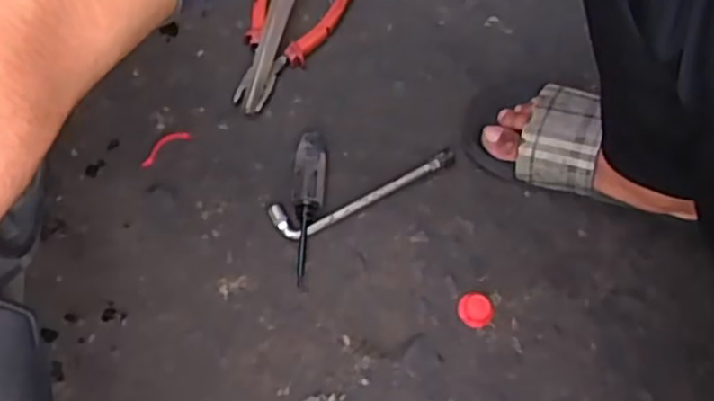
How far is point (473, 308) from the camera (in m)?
0.650
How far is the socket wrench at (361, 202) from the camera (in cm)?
69.7
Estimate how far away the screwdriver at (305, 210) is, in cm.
67.8
